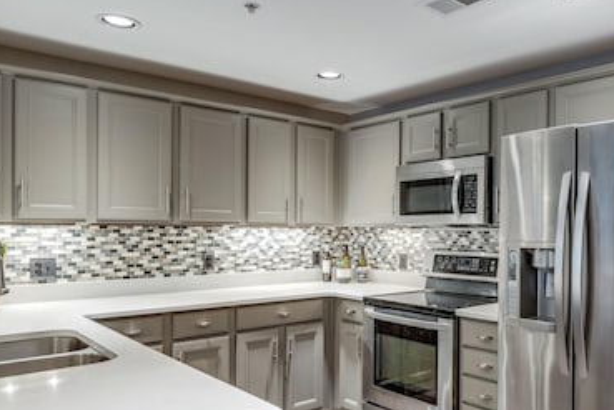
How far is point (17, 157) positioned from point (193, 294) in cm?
127

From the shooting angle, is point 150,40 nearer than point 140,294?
Yes

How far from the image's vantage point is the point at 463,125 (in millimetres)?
3360

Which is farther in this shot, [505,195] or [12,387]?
[505,195]

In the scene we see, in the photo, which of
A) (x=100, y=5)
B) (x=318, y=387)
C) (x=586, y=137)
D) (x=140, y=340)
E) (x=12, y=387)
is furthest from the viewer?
(x=318, y=387)

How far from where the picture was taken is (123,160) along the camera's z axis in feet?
11.4

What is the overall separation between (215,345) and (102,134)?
4.58 ft

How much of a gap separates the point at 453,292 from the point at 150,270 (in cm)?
202

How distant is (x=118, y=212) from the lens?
3449 millimetres

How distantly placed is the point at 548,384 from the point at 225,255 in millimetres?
2544

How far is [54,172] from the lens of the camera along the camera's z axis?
10.8 ft

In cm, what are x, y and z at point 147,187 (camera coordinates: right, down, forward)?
(-95, -10, 354)

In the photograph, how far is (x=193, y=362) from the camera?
3.24m

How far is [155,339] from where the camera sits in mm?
3135

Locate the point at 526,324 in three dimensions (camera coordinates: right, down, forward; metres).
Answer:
(0.95, 0.52, 2.24)

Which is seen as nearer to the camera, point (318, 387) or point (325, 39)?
point (325, 39)

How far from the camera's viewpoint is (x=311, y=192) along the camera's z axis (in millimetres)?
4192

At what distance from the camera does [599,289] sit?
197 centimetres

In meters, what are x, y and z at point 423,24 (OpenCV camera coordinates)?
(0.57, -0.87, 2.61)

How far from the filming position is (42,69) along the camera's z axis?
3309 mm

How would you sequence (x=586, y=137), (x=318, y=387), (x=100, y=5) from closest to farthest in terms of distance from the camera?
(x=586, y=137), (x=100, y=5), (x=318, y=387)

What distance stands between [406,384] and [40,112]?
2.54m

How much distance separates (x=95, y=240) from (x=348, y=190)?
1778 millimetres
